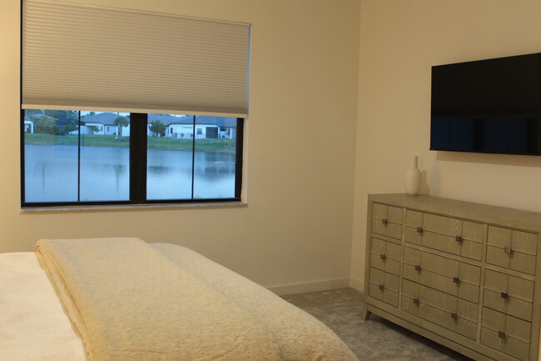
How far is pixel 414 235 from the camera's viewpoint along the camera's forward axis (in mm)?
3754

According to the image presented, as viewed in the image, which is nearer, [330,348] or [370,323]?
[330,348]

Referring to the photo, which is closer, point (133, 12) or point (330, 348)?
point (330, 348)

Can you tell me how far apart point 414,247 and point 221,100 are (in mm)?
1882

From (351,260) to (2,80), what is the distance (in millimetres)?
3212

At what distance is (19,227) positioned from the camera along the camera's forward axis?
3.89 meters

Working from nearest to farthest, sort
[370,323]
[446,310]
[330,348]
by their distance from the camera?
[330,348] < [446,310] < [370,323]

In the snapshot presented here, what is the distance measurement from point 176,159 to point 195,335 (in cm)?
291

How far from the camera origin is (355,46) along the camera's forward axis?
5004mm

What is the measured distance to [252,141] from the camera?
4625 millimetres

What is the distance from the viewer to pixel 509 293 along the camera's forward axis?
3.12 metres

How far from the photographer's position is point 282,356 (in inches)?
66.9

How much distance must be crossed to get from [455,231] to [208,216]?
195cm

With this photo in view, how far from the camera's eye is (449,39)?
13.5ft

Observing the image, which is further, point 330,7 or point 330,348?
point 330,7

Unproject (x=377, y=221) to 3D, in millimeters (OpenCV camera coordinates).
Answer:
(772, 294, 4078)

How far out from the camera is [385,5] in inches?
186

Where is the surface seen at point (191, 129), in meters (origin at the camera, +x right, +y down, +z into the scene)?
(-0.63, -0.40, 4.50)

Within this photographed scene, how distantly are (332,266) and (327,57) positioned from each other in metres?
1.84

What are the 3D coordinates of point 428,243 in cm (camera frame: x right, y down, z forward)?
(102, 40, 365)

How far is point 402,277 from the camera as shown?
3869mm

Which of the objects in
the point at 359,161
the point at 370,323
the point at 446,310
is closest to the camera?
the point at 446,310

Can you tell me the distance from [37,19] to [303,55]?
6.85 ft
